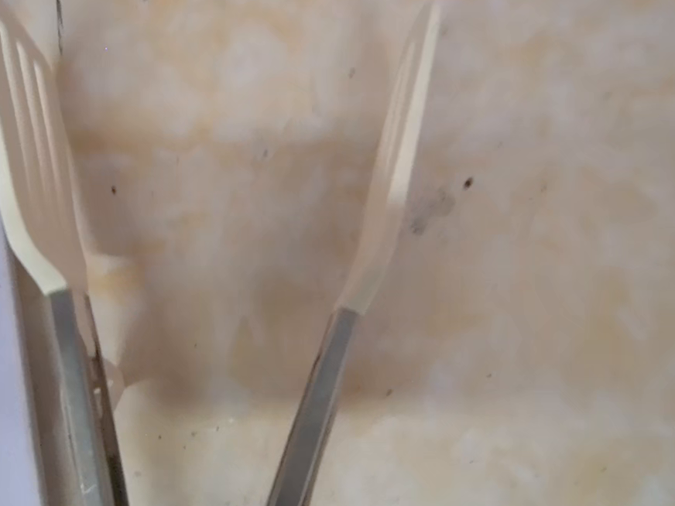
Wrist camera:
Prompt: how far away is the surface at column 620, row 98 from the camera in this shot
Report lengths in mm.
Response: 233

Prompt: How far away does the surface at column 509, row 409 sit from the point where this was shot? Report lengths in mm.
Response: 199

Prompt: What's the distance from my viewpoint to the surface at column 618, row 401? Report lengths in mm.
Response: 208

Prompt: I'd like the distance from the camera to the surface at column 474, row 77. Report lengths in mm.
Response: 222

Prompt: In this photo, does the surface at column 466, row 149 lie less than 470 millimeters from the point the shot was taken from? Answer yes or no.
Response: yes

Prompt: If I drew a straight line from the surface at column 79, row 29 to the surface at column 618, row 401, how long would it be? Report lengths in mm.
Response: 240

